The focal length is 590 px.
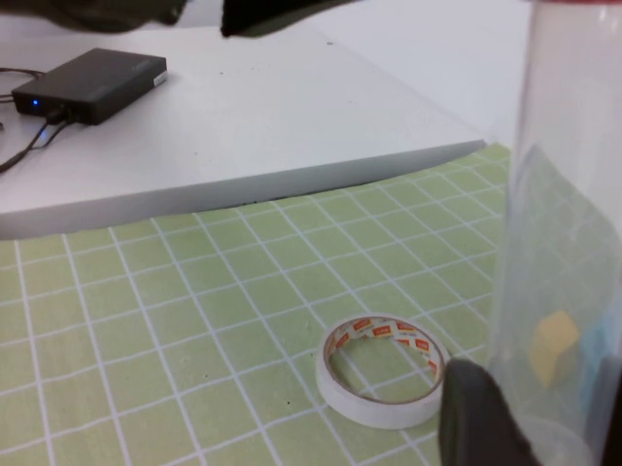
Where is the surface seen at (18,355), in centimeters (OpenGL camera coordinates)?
(-20.0, -8.2, -41.6)

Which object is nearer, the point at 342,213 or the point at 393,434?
the point at 393,434

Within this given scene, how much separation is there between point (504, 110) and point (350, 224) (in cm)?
29.4

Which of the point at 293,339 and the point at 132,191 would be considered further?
the point at 132,191

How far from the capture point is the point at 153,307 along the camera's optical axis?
1.517 feet

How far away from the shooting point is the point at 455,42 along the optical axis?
79.0 centimetres

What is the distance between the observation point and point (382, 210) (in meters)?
0.60

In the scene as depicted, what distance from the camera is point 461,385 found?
100 mm

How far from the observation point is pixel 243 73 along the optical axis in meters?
0.92

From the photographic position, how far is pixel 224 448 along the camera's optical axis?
1.171 ft

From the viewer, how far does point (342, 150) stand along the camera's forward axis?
2.318ft

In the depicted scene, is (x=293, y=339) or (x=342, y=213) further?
(x=342, y=213)

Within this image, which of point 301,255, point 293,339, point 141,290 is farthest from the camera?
point 301,255

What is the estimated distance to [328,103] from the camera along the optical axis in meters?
0.83

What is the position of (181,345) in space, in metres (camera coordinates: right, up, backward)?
(-0.089, -0.077, -0.429)

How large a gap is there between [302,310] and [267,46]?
2.305ft

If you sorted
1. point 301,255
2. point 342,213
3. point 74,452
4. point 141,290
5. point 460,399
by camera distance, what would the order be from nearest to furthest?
point 460,399, point 74,452, point 141,290, point 301,255, point 342,213

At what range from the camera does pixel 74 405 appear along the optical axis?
14.99 inches

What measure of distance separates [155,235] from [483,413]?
1.593 ft

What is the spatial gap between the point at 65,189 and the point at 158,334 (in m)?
0.24

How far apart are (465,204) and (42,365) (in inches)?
16.66

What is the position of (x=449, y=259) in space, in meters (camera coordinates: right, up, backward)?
(0.132, -0.018, -0.531)

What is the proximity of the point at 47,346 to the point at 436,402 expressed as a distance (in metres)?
0.27
